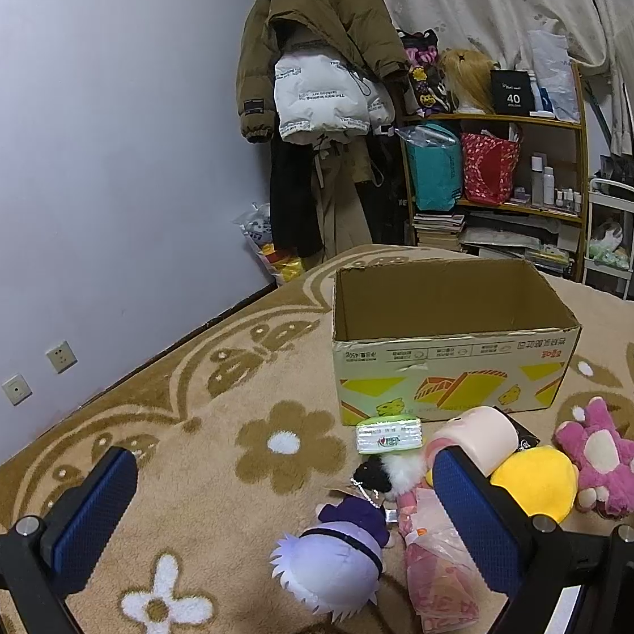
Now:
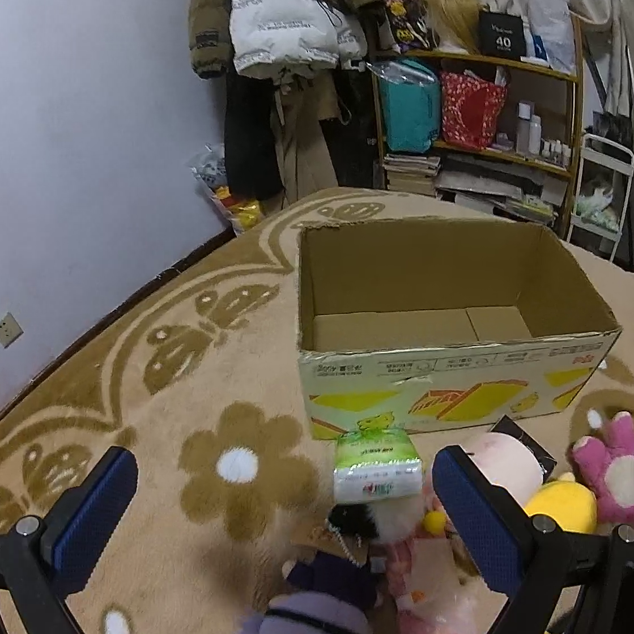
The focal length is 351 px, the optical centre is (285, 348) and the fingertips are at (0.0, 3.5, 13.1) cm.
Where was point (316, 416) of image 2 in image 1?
[345, 401]
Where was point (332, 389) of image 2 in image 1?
[356, 374]
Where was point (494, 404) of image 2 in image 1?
[482, 394]
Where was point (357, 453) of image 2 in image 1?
[373, 421]
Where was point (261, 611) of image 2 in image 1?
[296, 537]
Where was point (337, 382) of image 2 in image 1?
[359, 368]
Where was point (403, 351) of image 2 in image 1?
[404, 341]
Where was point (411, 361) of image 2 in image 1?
[410, 349]
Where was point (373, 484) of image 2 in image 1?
[384, 438]
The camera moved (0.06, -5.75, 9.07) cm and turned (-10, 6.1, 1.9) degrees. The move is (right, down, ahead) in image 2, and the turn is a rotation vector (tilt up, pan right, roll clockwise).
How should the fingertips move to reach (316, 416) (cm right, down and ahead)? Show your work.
Same point in image 1: (345, 401)
Lens distortion: small
With the camera's turn undone = (345, 401) rotated by (10, -6.1, -1.9) degrees = (307, 338)
Shift in y = 338 - 416 = -78 px
Pixels from centre = 338 - 348 = -10 px
Depth = (focal length * move down - pixels from centre * move ahead) / shift = (351 * (-5.75) - (-10) * 9.07) / (-78) = (-2018.25 - (-90.7)) / (-78) = -1927.55 / (-78) = 24.7 cm
Right of the camera = (x - centre x) * depth / focal length = (316 - 285) * 24.7 / 351 = 2.2 cm
Down from the camera = (y - centre y) * depth / focal length = (416 - 348) * 24.7 / 351 = 4.8 cm
From the fingertips = (right, down, depth) - fingertips = (2.2, 4.8, 24.7) - (0.0, 3.5, 13.1) = (2.2, 1.3, 11.6) cm
Would closing now pinch that exact spot? no
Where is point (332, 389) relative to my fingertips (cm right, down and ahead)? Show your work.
Same point in image 1: (356, 374)
Lens distortion: small
With the camera's turn undone = (356, 374) rotated by (10, -6.1, -1.9) degrees = (318, 311)
Shift in y = 311 - 389 = -78 px
Pixels from centre = 311 - 348 = -37 px
Depth = (focal length * move down - pixels from centre * move ahead) / shift = (351 * (-5.75) - (-37) * 9.07) / (-78) = (-2018.25 - (-335.59)) / (-78) = -1682.66 / (-78) = 21.6 cm
Right of the camera = (x - centre x) * depth / focal length = (332 - 285) * 21.6 / 351 = 2.9 cm
Down from the camera = (y - centre y) * depth / focal length = (389 - 348) * 21.6 / 351 = 2.5 cm
From the fingertips = (right, down, depth) - fingertips = (2.9, 2.5, 21.6) - (0.0, 3.5, 13.1) = (2.9, -1.0, 8.5) cm
Would closing now pinch that exact spot? no
